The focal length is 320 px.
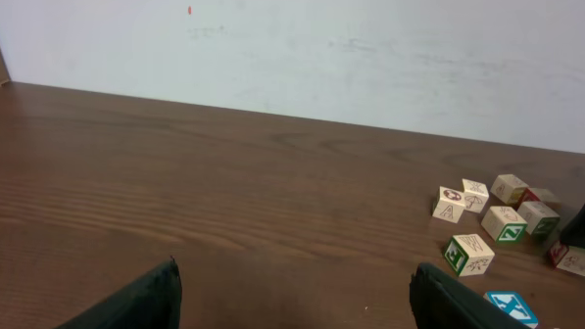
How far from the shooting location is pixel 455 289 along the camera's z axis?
0.074 metres

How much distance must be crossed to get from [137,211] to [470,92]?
1.870ft

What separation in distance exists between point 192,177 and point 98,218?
0.117m

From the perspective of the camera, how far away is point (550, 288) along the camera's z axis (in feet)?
1.039

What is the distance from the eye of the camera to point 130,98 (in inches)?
24.06

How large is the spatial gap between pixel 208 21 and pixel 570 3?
0.580 m

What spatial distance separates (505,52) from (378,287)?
18.76 inches

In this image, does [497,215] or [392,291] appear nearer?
[392,291]

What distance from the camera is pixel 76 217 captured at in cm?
33.2

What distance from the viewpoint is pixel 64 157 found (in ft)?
1.391

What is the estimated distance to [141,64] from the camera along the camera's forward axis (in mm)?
585

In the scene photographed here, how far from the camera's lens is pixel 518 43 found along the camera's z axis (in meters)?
0.523

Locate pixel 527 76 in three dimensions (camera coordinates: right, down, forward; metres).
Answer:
(0.414, -0.154, 0.549)

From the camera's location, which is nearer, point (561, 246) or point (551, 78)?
point (561, 246)

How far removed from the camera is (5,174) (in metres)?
0.380

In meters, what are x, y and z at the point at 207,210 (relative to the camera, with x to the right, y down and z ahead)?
(-0.097, 0.052, 0.364)

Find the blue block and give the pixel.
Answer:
(511,307)

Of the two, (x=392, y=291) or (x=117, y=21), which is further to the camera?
(x=117, y=21)
